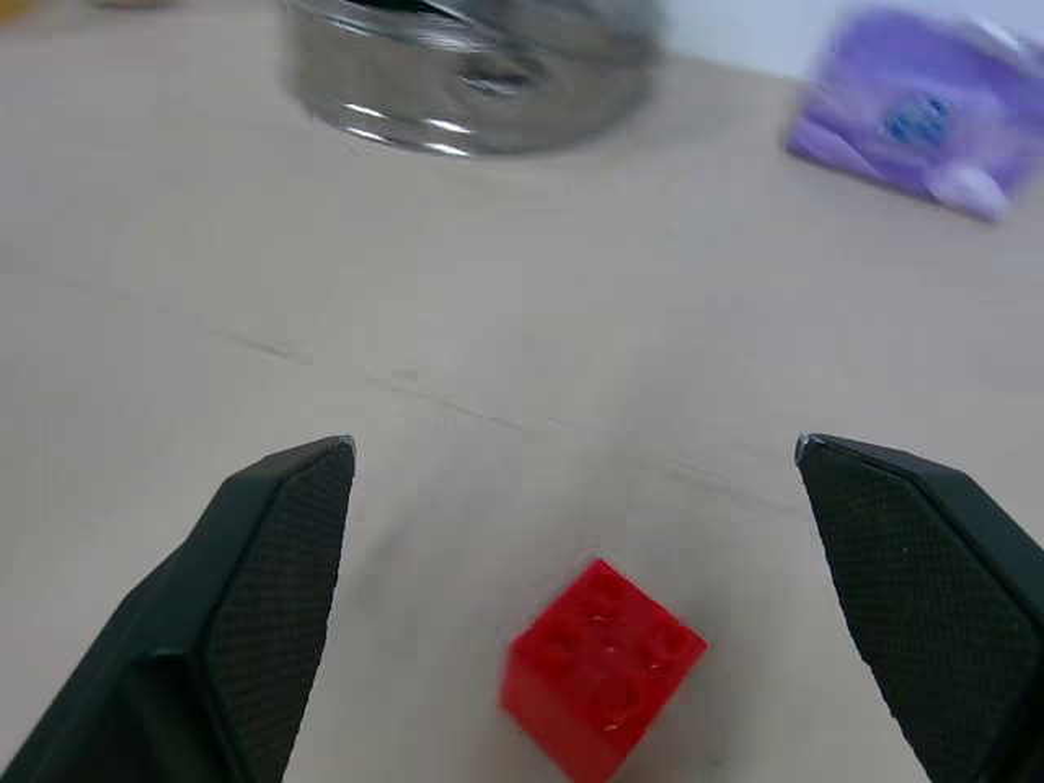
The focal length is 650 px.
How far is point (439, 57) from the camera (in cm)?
34.3
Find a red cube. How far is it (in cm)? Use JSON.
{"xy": [606, 666], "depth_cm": 12.5}
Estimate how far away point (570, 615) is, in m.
0.131
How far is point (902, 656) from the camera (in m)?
0.075
